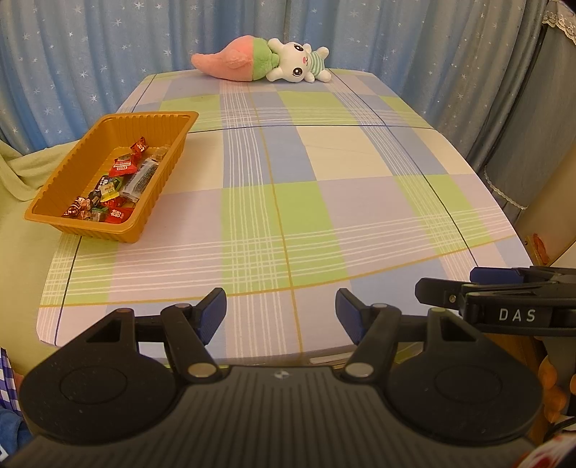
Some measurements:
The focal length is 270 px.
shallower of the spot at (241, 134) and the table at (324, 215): The table at (324, 215)
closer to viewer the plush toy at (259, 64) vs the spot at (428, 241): The spot at (428, 241)
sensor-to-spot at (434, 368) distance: 54 millimetres
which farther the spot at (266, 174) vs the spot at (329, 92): The spot at (329, 92)
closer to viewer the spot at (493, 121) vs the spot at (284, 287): The spot at (284, 287)
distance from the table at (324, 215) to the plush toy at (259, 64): 476 millimetres
